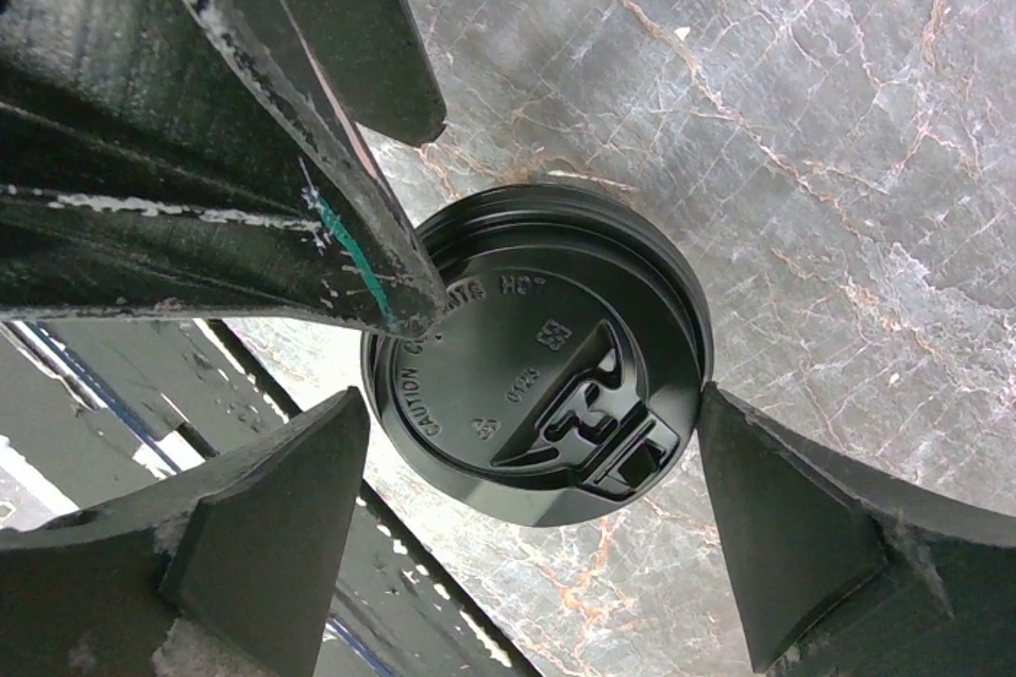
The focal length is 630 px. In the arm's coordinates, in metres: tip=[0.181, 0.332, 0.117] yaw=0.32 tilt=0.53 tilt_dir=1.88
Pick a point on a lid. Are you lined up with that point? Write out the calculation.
Lid: at (534, 405)
Where the gripper would land: (531, 402)
Offset right in the image: about 0.000 m
Offset up in the image: about 0.000 m
Image right, in the arm's axes = (cos(yaw), sin(yaw)) = (cos(0.32), sin(0.32)) = (0.949, 0.315)
Image up, in the arm's axes = (-sin(yaw), cos(yaw)) = (-0.315, 0.949)
Move = offset right * image right + offset up * image up = 0.000 * (0.949, 0.315) + 0.000 * (-0.315, 0.949) = (0.000, 0.000) m
Goal = tip + move = (0.181, 0.332) + (0.000, 0.000) = (0.181, 0.332) m
Distance to move = sqrt(0.000^2 + 0.000^2) = 0.000 m
Lined up (within 0.02 m)? 0.000 < 0.02, so yes
